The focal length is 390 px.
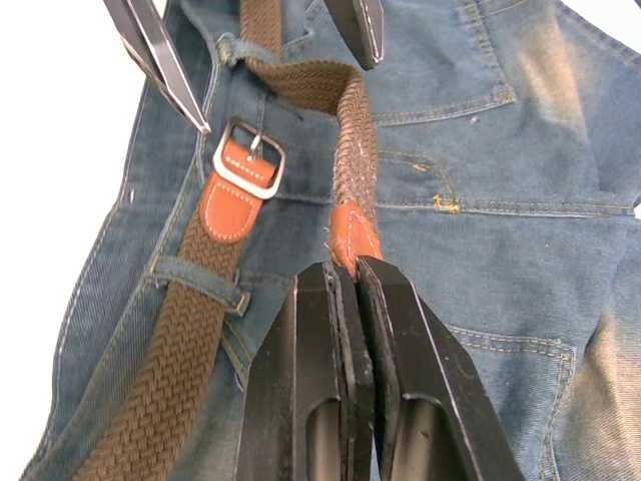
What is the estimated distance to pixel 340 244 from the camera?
3.71 inches

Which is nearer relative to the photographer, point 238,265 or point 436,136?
point 238,265

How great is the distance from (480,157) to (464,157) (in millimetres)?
12

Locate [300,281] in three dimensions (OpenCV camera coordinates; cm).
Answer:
(-0.4, 0.9, 7.6)

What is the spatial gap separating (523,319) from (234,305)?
0.515ft

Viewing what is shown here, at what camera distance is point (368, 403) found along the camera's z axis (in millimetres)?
61

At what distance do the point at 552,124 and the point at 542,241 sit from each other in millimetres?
97

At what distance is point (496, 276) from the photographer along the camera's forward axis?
229 mm

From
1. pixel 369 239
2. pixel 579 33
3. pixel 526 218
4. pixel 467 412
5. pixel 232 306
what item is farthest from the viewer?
pixel 579 33

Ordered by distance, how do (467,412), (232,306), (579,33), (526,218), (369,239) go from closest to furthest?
(467,412) → (369,239) → (232,306) → (526,218) → (579,33)

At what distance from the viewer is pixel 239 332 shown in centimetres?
18.3

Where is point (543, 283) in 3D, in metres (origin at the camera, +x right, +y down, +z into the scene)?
(0.129, 0.028, 0.227)

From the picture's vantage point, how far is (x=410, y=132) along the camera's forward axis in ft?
0.87

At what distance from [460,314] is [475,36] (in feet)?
0.72

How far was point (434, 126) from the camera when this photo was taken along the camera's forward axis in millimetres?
270

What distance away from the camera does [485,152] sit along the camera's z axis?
266mm

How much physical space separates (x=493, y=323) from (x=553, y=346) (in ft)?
0.11

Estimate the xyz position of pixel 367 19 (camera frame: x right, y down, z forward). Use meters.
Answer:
(0.017, -0.079, 0.144)

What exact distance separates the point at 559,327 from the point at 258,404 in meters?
0.21

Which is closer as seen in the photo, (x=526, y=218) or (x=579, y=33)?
(x=526, y=218)

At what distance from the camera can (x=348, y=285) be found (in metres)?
0.08

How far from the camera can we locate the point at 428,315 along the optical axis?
69mm
